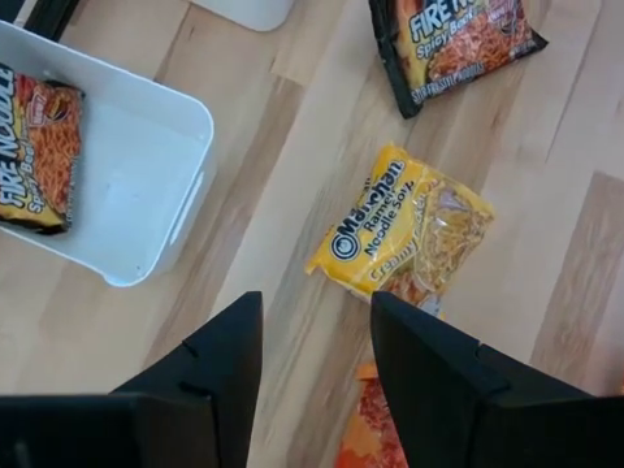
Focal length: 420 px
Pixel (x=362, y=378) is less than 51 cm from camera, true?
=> yes
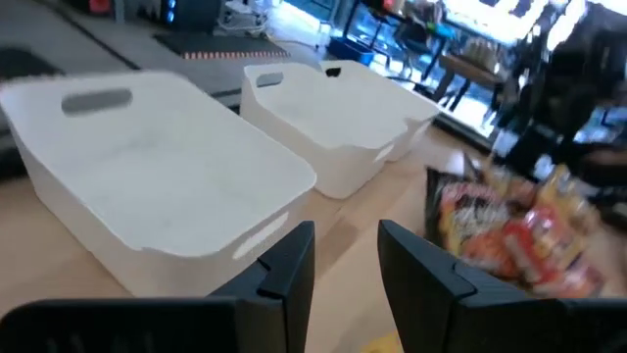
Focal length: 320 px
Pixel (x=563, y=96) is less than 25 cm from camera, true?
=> no
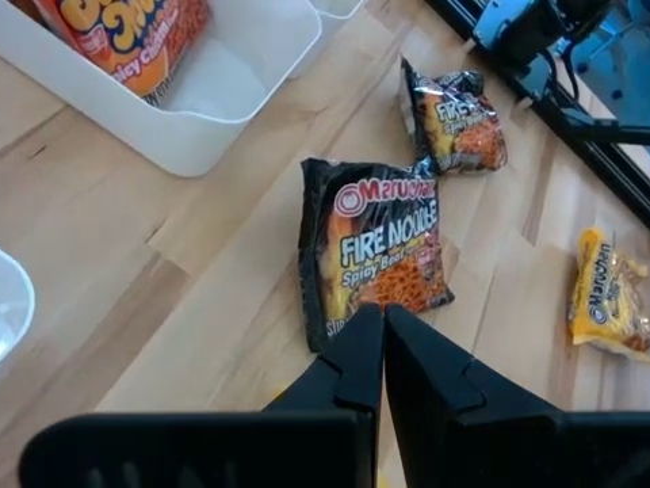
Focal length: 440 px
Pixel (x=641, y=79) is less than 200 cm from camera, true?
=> no
